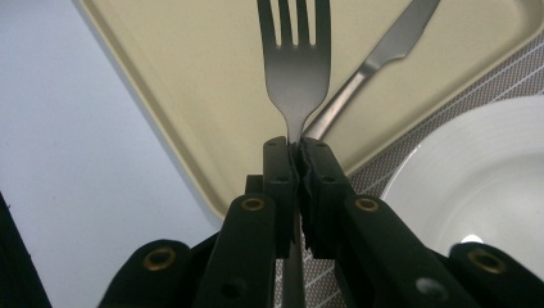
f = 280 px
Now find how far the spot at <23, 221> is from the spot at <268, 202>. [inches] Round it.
8in

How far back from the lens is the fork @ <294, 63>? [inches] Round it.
4in

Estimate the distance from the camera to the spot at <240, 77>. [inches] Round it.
8in

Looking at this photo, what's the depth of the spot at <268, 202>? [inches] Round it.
3in

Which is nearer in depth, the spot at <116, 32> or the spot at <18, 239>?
the spot at <18, 239>

